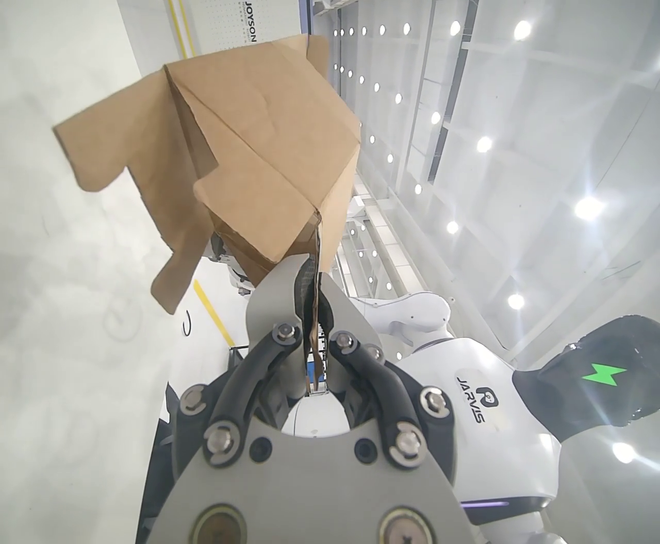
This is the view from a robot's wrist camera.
<question>Tell me the distance between the camera and the point at (x=401, y=165). Give it in metres.</question>
<answer>About 5.86 m from the camera.</answer>
<question>what is distance between the point at (x=401, y=165) and the point at (x=151, y=48)
Give it in metres.</question>
<answer>Somewhere around 5.45 m.</answer>
<question>Which one is closer up, the point at (x=151, y=48) or the point at (x=477, y=278)?</question>
<answer>The point at (x=151, y=48), I think.</answer>
<question>How far off is the point at (x=248, y=394) from whoever took this picture? Give it in metres.</question>
<answer>Roughly 0.07 m from the viewpoint.</answer>
<question>What distance separates the point at (x=386, y=26) from the camera? Give it in metres.</question>
<answer>Roughly 5.19 m.</answer>
<question>The point at (x=464, y=310) is how far from the camera? Give it in metres.</question>
<answer>I'd say 4.57 m.</answer>
